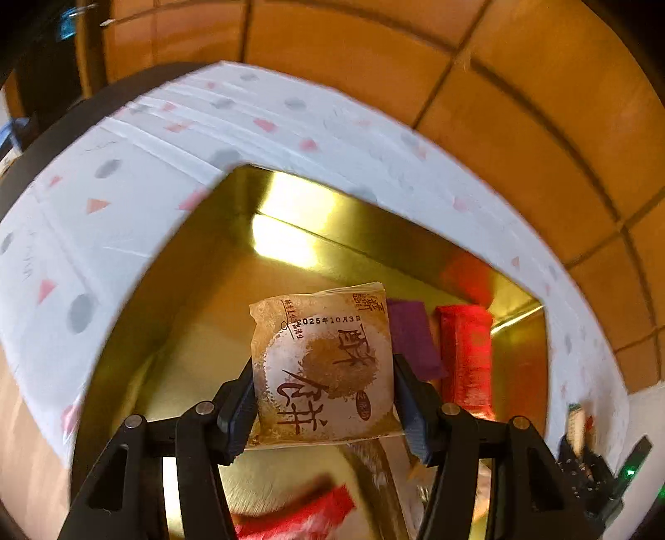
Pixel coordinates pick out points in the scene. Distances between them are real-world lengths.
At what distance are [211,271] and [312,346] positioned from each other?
0.348ft

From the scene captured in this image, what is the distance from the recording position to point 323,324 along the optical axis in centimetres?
11.0

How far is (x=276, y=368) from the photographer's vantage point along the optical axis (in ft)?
0.316

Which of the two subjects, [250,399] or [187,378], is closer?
[250,399]

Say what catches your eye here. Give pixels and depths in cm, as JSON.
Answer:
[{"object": "gold box", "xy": [291, 233], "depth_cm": 19.4}]

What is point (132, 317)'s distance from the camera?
4.18 inches

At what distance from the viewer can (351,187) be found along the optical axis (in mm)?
228

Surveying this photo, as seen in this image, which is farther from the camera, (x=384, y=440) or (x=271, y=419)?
(x=384, y=440)

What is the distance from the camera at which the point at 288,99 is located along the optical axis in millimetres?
283

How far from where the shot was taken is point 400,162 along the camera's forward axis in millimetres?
267

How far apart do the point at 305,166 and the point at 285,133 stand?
63 mm

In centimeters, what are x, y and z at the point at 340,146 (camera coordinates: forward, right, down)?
(25.4, 1.5, -16.1)

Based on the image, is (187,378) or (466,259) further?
(466,259)

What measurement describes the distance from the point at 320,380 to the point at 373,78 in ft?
1.402

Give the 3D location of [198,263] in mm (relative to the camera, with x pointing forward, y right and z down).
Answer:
(161, -89, -19)

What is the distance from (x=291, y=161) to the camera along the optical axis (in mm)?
226

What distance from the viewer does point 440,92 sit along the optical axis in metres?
0.265

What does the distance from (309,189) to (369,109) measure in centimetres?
27.1
